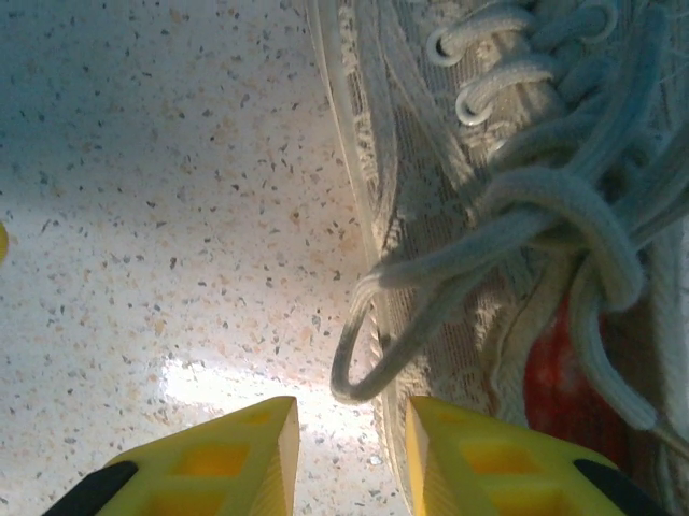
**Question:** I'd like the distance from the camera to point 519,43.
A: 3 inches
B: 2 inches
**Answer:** A

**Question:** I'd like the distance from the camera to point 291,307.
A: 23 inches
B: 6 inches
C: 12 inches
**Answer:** B

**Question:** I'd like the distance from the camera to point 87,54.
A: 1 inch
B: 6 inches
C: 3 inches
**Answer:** B

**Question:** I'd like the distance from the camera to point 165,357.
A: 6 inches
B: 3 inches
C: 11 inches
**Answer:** A

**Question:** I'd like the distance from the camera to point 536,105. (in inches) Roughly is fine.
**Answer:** 3 inches

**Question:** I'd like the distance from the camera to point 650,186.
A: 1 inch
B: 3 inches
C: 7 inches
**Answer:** B

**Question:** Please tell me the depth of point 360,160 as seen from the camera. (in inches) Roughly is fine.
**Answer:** 4 inches

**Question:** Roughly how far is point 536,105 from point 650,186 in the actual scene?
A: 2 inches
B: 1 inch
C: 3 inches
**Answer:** B

